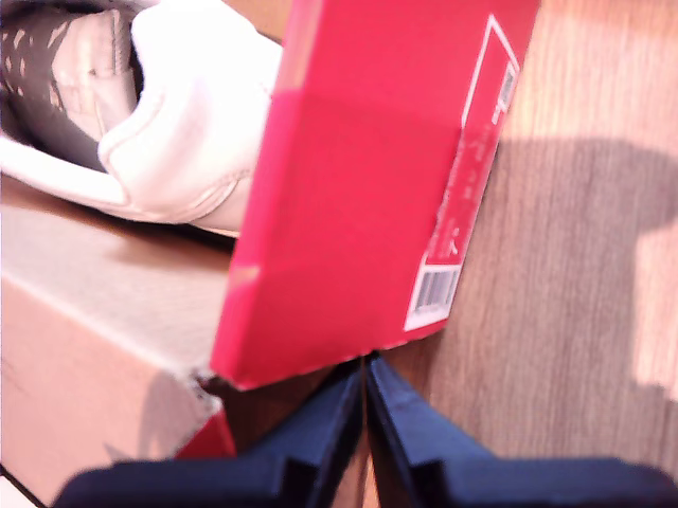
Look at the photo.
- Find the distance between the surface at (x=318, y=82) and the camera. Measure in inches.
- 2.9 in.
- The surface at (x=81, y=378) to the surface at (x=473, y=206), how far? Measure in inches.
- 4.7 in.
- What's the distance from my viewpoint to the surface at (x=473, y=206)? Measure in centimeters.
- 15.6 cm.
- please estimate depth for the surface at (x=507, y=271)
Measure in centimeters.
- 16.9 cm.
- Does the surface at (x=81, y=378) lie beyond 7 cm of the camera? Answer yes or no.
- Yes.
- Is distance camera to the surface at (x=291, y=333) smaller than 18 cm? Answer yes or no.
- Yes.
